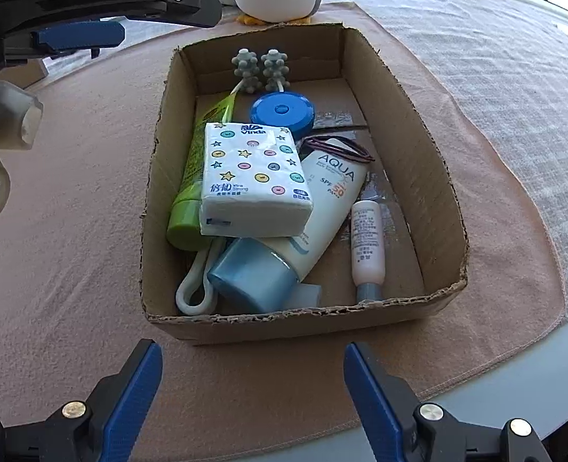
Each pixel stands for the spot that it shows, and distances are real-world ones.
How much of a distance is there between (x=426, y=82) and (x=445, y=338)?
10.74 inches

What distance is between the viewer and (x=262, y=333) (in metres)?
0.163

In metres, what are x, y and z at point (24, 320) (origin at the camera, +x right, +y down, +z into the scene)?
(-0.217, 0.071, 0.206)

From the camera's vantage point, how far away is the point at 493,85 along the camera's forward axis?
33.0 centimetres

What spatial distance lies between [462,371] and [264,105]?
9.43 inches

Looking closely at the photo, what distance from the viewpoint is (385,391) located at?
81 millimetres

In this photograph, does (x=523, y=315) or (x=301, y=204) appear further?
(x=523, y=315)

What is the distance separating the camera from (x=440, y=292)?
0.138 m

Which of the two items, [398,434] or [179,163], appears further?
[179,163]

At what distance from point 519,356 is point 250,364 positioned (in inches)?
7.53

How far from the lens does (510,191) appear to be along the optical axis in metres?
0.243

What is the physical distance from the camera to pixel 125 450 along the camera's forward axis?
2.57 inches

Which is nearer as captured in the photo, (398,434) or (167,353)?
(398,434)

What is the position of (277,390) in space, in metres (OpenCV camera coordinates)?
(-0.002, 0.095, 0.180)

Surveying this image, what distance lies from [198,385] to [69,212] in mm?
201

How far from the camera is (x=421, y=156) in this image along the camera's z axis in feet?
0.652

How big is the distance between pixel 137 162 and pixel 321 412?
10.11 inches

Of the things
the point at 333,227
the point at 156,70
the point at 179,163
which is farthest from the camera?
the point at 156,70

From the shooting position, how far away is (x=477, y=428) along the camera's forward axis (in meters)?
0.068

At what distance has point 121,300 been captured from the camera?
0.213 metres

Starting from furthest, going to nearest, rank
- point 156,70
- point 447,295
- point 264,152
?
1. point 156,70
2. point 264,152
3. point 447,295

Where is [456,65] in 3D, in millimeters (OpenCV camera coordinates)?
(228, -218, 348)

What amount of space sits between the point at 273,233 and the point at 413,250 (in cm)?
10.4
